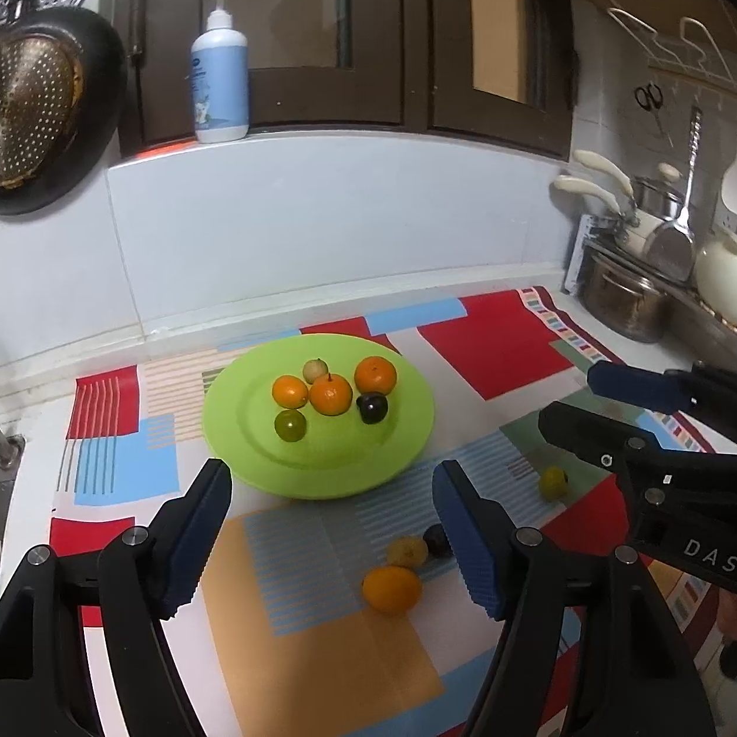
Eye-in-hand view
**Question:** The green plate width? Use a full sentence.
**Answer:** The width of the green plate is 8.4 inches.

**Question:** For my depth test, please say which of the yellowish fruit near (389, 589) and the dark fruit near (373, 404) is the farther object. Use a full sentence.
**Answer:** Between the yellowish fruit near (389, 589) and the dark fruit near (373, 404), the greater distance from the camera belongs to the dark fruit.

